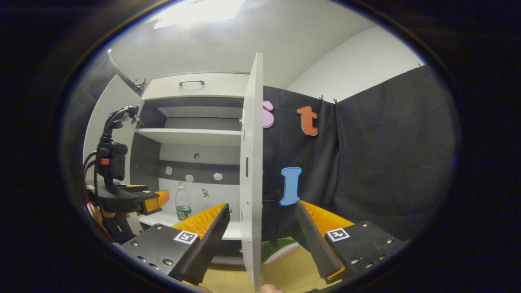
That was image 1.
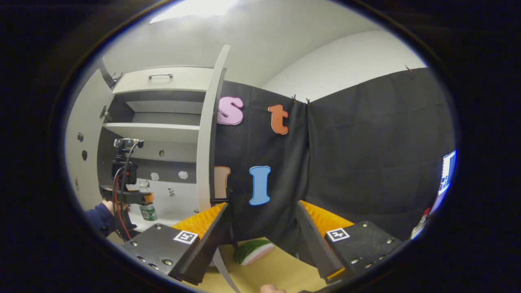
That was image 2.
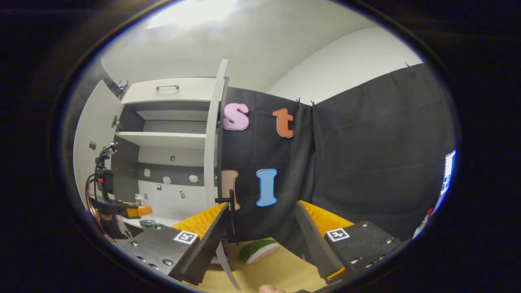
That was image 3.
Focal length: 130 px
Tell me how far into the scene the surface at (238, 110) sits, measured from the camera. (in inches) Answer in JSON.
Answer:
{"value_in": 33}
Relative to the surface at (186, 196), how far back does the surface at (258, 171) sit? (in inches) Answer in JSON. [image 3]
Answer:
{"value_in": 9}
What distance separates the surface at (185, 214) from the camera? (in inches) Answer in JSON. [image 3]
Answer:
{"value_in": 23}
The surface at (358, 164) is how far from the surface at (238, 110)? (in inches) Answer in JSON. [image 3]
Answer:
{"value_in": 35}
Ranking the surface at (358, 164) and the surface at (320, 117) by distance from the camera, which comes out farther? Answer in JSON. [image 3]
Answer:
{"value": "surface at (320, 117)"}
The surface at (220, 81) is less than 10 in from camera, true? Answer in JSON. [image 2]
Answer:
{"value": false}
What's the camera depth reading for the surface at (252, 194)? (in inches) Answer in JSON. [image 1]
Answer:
{"value_in": 7}
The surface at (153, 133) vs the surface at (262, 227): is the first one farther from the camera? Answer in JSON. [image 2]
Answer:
{"value": false}
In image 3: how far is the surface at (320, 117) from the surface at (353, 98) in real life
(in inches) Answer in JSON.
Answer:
{"value_in": 14}
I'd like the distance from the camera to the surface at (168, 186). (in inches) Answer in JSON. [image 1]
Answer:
{"value_in": 22}
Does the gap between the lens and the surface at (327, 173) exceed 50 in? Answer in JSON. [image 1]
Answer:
{"value": false}
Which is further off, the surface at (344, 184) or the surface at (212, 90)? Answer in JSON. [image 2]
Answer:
{"value": "surface at (344, 184)"}
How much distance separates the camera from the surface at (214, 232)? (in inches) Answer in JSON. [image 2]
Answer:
{"value_in": 3}
